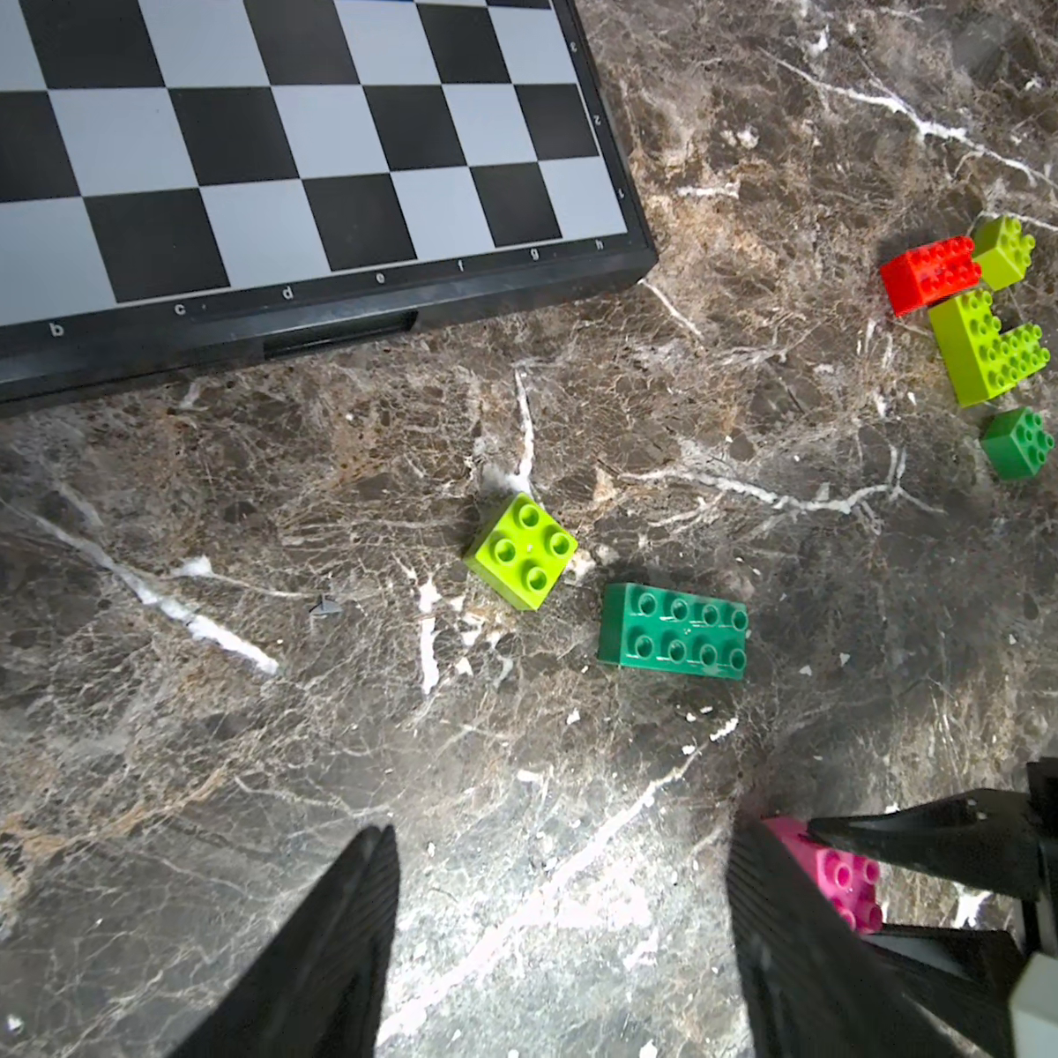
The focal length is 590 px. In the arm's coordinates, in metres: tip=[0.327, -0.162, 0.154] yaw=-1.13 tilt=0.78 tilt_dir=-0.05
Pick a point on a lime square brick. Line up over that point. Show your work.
Lime square brick: pixel (519, 551)
Where the gripper would land: (394, 731)
Error right in the picture: about 0.040 m
Error up in the picture: about 0.062 m
Picture right, in the arm's axes = (cos(yaw), sin(yaw)) = (cos(-1.13), sin(-1.13)) = (0.427, -0.904)
Picture up, in the arm's axes = (-sin(yaw), cos(yaw)) = (0.904, 0.427)
Move = error right * picture right + error up * picture up = 0.040 * (0.427, -0.904) + 0.062 * (0.904, 0.427) = (0.073, -0.010) m
Target = tip + move = (0.327, -0.162) + (0.073, -0.010) = (0.400, -0.172) m
Distance to move = sqrt(0.073^2 + (-0.010)^2) = 0.074 m
Lined up before moving (within 0.02 m)? 0.074 >= 0.02, so no
